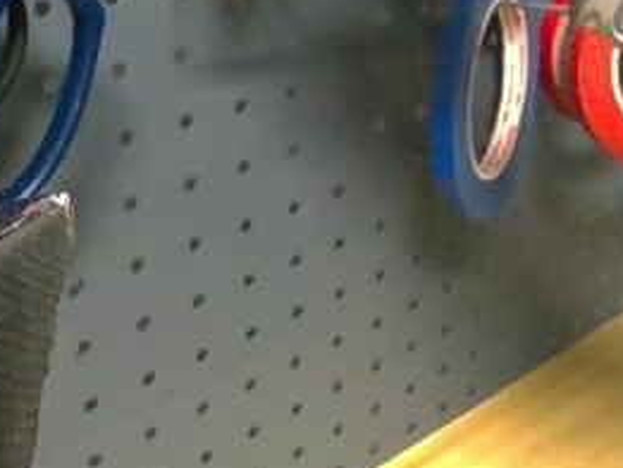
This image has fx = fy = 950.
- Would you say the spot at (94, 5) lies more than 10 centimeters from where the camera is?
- yes
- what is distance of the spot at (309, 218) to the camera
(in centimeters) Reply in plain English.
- Close to 38.4 centimeters.
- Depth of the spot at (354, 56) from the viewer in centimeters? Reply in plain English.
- 36.9 centimeters from the camera.
